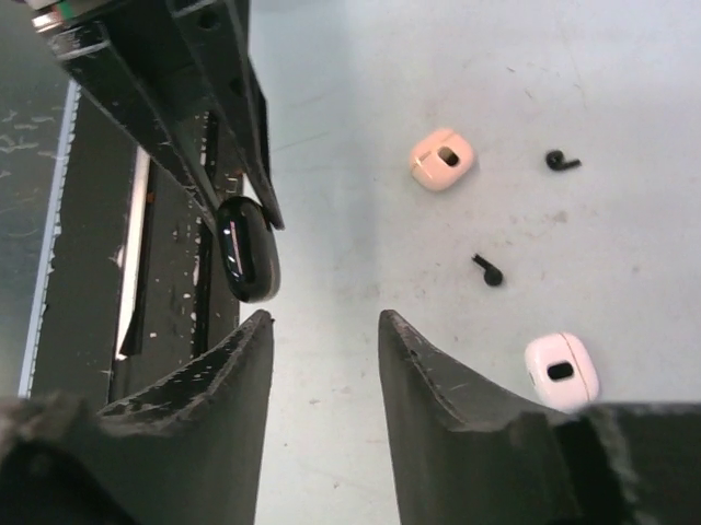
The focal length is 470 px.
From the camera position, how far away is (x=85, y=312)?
353 mm

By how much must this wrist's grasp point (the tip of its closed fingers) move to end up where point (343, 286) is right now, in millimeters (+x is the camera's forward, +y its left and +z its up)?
(226, -2, -1)

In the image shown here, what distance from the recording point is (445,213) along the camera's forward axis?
0.399 m

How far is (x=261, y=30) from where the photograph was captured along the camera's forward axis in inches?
17.67

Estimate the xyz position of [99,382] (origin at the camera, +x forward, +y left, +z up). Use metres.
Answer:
(0.337, 0.186, -0.089)

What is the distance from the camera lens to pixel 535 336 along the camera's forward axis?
1.218ft

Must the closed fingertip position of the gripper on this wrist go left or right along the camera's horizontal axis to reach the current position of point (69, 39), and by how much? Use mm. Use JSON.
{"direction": "left", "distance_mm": 95}

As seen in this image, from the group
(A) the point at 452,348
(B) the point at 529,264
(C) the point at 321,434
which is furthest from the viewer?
(B) the point at 529,264

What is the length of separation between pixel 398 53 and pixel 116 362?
0.366 metres

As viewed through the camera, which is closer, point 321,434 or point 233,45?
point 233,45

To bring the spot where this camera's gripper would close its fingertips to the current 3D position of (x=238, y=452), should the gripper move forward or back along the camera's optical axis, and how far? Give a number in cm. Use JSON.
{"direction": "back", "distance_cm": 6.1}

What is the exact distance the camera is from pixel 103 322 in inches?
13.82

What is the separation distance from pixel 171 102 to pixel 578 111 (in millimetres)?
365

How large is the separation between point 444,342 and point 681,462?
1.116 ft

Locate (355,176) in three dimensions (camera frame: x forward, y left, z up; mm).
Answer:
(405, -4, 74)

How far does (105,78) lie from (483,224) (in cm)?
30.3

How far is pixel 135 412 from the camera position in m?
0.071

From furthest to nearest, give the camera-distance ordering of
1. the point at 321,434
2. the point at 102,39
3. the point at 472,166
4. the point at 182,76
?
the point at 472,166, the point at 321,434, the point at 182,76, the point at 102,39

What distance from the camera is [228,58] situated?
19.0 cm

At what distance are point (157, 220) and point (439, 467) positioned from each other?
365 millimetres

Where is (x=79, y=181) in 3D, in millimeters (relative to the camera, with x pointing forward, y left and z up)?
(386, 230, 69)

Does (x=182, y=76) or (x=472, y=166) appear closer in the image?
(x=182, y=76)

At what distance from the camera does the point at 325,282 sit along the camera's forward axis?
1.231 feet

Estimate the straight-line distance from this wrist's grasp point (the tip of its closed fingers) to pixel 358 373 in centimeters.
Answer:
21.7

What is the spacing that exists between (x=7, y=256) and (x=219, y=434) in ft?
1.272

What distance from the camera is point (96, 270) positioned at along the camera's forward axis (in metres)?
0.363
